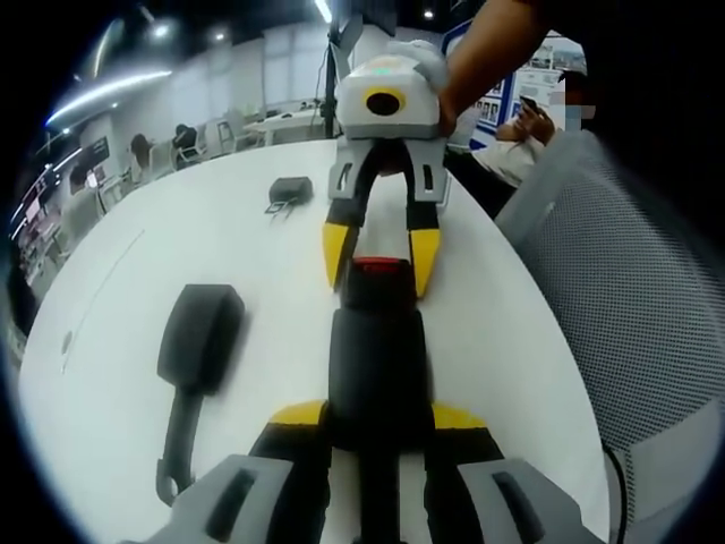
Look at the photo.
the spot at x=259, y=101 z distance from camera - 3.20 meters
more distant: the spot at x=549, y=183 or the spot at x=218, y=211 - the spot at x=218, y=211
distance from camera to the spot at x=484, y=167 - 0.84 meters
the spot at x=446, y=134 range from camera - 0.18 meters
